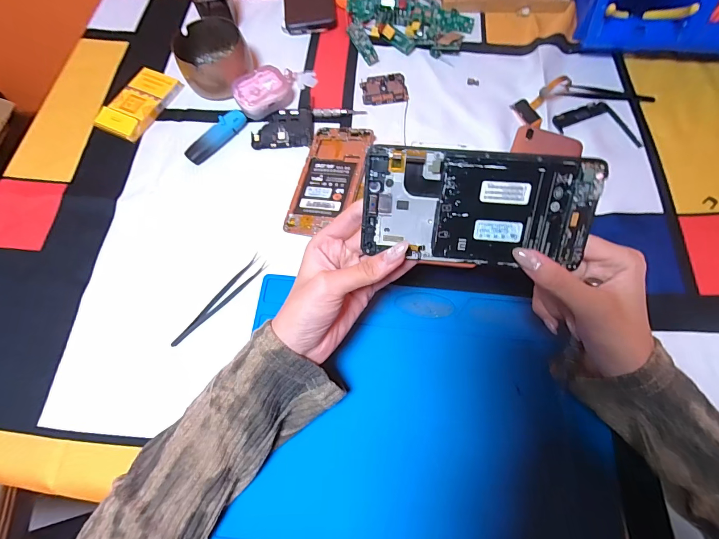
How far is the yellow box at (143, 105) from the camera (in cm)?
43.7
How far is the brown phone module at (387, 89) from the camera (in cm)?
43.9
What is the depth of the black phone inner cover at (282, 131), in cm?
41.9
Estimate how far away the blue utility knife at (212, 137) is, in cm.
41.6
